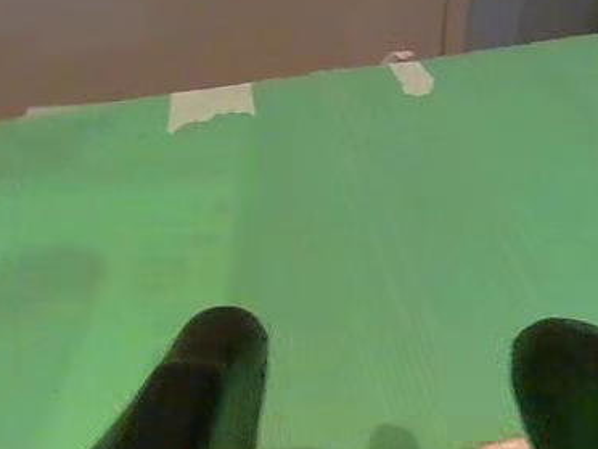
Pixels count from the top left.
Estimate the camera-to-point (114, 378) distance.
9.6 inches

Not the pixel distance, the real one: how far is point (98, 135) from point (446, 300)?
7.9 inches

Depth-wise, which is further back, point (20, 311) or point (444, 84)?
point (444, 84)

